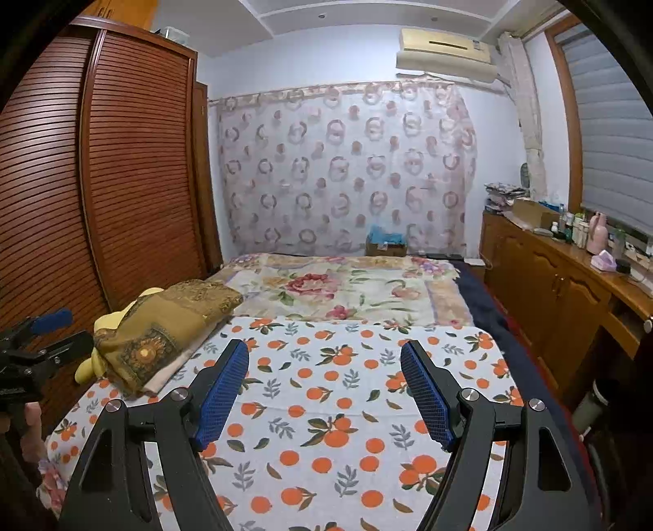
- distance from camera to the point at (x=410, y=230): 2.04 meters
- nearer the camera, the point at (x=389, y=137) or the point at (x=346, y=278): The point at (x=346, y=278)
- the point at (x=393, y=207) to the point at (x=389, y=137) dist: 0.57 meters
